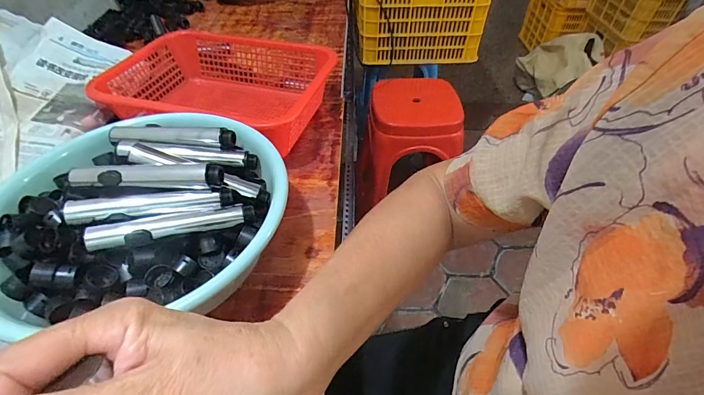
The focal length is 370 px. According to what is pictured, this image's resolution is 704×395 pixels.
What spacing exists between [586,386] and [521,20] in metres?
2.367

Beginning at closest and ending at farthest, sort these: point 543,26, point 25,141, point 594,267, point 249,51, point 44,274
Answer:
1. point 594,267
2. point 44,274
3. point 25,141
4. point 249,51
5. point 543,26

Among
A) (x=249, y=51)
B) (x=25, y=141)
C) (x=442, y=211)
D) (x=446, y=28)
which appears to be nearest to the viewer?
(x=442, y=211)

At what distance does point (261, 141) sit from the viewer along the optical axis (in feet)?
1.495

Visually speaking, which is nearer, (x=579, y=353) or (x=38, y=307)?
(x=579, y=353)

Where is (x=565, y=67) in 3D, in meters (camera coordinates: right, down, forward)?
(0.868, -0.529, 1.500)

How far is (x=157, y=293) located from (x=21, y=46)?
519 mm

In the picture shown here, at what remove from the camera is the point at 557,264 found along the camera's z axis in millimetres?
262

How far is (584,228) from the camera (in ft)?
0.787

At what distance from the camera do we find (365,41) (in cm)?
116.4

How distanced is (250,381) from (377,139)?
3.074 ft

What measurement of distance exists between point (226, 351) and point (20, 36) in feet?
2.300

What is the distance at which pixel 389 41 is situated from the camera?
1.155m

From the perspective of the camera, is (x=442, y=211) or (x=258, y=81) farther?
(x=258, y=81)

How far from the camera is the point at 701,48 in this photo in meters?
0.183

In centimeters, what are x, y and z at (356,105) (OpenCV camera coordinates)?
(2.0, -38.4, 153.9)

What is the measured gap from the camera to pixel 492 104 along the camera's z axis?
1.754 m

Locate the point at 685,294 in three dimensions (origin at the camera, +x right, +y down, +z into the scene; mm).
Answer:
(175, 51, 194)

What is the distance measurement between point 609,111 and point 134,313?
0.264 metres

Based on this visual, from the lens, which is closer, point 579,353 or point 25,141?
point 579,353

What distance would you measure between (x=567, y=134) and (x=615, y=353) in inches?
5.41

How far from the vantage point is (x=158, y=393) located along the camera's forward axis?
13.4cm

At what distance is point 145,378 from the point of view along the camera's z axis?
0.136 meters
